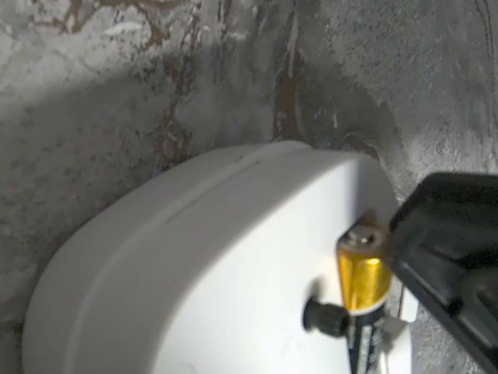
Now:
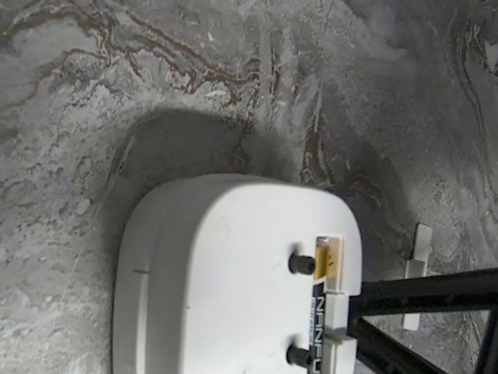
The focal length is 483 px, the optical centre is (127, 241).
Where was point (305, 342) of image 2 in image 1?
moved
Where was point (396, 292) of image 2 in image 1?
moved
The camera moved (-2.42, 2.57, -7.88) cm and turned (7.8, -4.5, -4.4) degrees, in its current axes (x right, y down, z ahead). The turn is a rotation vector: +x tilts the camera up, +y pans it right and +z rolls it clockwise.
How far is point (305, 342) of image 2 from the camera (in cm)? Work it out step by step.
Same point in image 1: it moved, so can't triangulate
Depth by eye ≈ 16.9 cm
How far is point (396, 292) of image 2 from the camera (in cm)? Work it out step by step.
Same point in image 1: it moved, so can't triangulate
Depth by eye ≈ 19.1 cm
